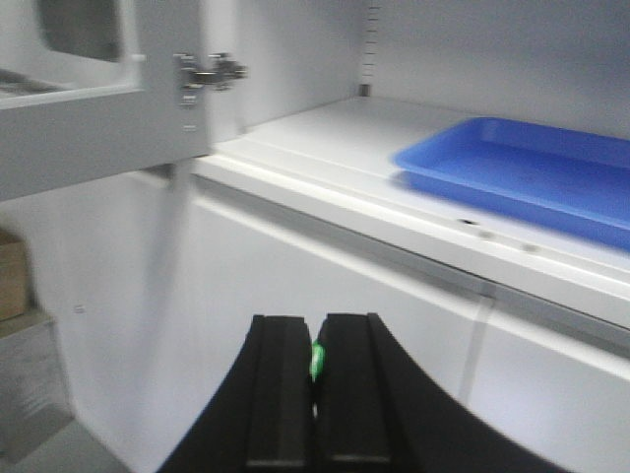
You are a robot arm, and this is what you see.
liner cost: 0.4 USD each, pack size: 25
The spot at (48, 272) vs the blue tray seen at (522, 163): how much deeper into the scene is the first, in metres? Answer in a sentence.
Answer: Along the viewing axis, the spot at (48, 272) lies beyond the blue tray seen at (522, 163) by 0.531 m.
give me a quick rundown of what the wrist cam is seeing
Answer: The view looks into a white and grey cabinet or shelving unit with a blue tray sitting on a white shelf to the right. A grey-framed door with a metal hinge is at the upper left, and part of a brown box shows at the left edge. The dark gripper fingers are at the bottom, with a bit of green between them.
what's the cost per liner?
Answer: 0.4 USD
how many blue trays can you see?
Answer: There is one blue tray.
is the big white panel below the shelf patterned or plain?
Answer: It's plain, with no printed pattern on it.
